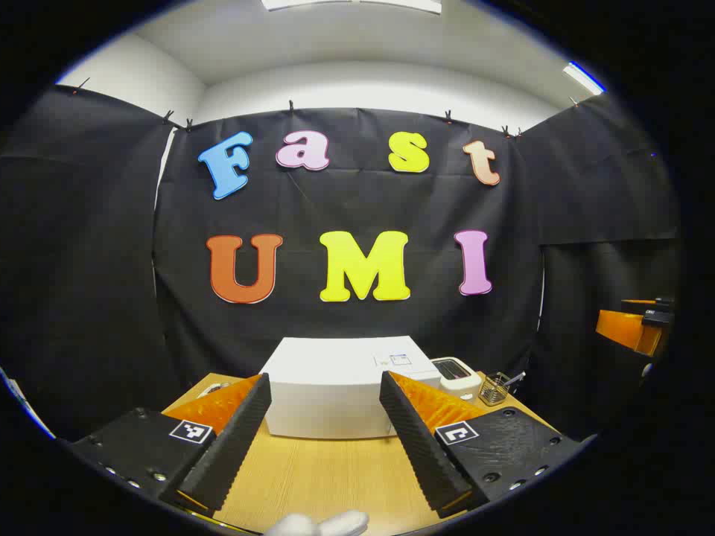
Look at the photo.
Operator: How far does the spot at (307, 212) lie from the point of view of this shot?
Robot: 87.5 cm.
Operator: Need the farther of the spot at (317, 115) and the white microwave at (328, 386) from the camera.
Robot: The spot at (317, 115).
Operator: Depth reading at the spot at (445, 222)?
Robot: 93.6 cm.
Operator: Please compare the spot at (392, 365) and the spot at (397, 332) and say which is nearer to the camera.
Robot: The spot at (392, 365).
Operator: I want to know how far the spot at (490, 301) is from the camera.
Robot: 91.1 cm.
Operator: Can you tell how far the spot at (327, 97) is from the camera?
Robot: 88.2 cm.
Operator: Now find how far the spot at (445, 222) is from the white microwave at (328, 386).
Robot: 82.6 cm.
